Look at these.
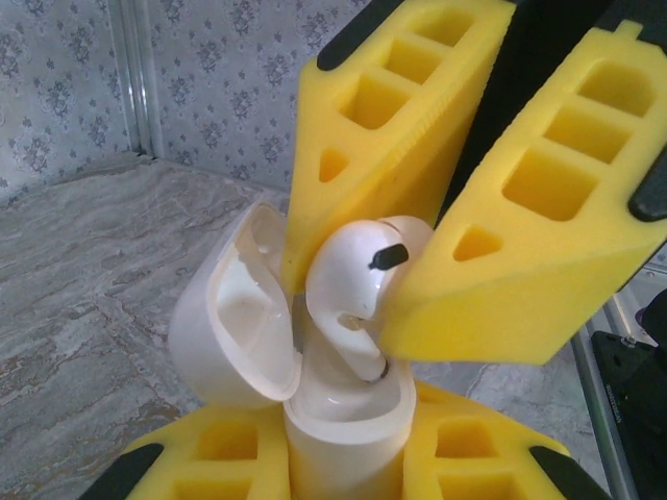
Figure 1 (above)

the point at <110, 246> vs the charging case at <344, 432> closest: the charging case at <344, 432>
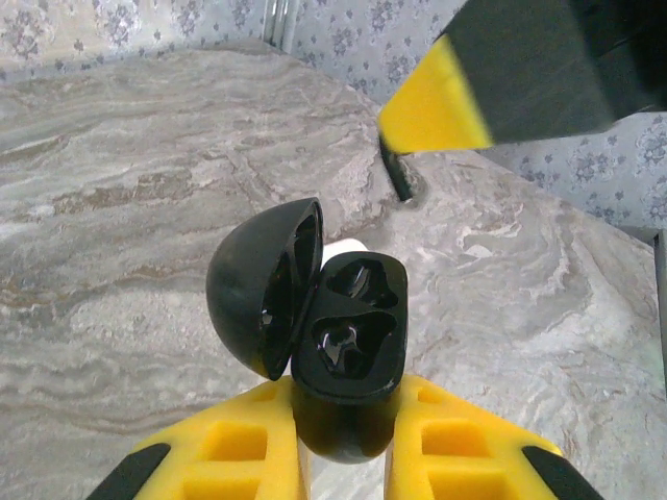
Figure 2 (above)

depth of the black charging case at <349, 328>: 79 mm
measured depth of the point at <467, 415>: 70 mm
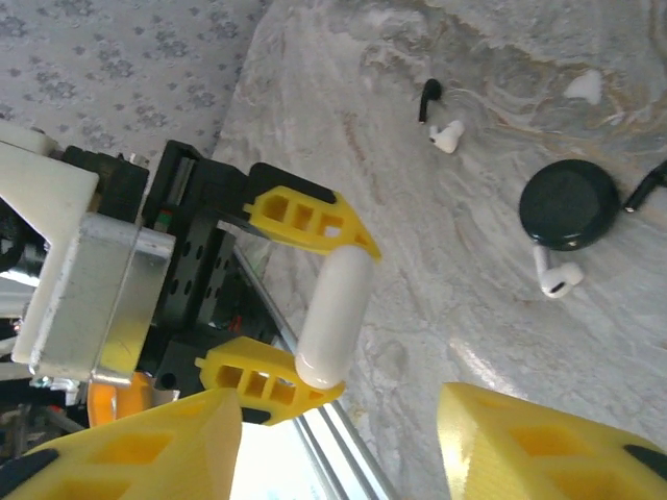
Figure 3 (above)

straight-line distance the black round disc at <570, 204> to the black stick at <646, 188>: 33 mm
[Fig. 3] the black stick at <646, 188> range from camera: 196 mm
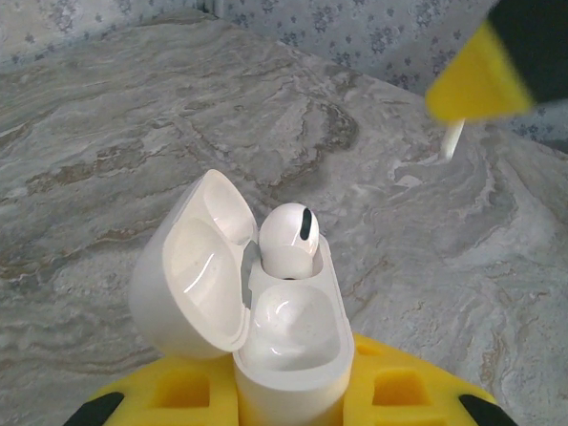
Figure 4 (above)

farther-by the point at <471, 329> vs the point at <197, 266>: 258 mm
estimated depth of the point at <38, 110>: 418 mm
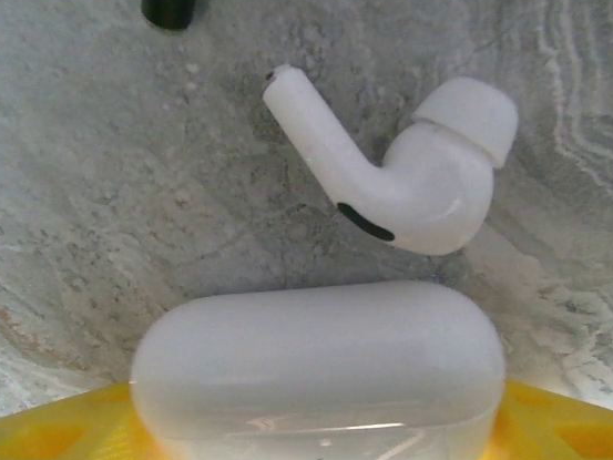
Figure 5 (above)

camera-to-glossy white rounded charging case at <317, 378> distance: 62 mm
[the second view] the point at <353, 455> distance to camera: 73 mm
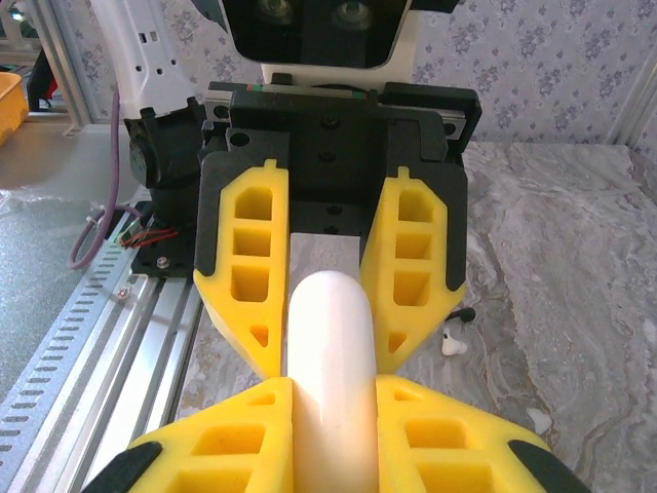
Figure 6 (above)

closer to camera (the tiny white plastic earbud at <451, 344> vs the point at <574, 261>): the tiny white plastic earbud at <451, 344>
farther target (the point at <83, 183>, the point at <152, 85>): the point at <83, 183>
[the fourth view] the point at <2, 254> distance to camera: 290 mm
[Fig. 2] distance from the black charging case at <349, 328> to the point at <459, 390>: 263 mm
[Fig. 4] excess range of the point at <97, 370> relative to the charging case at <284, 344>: 183 mm
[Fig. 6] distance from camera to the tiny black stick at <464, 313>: 394 mm
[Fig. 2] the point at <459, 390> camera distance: 308 mm
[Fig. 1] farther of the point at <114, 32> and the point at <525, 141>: the point at <114, 32>
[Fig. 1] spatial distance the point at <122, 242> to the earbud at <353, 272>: 507 mm
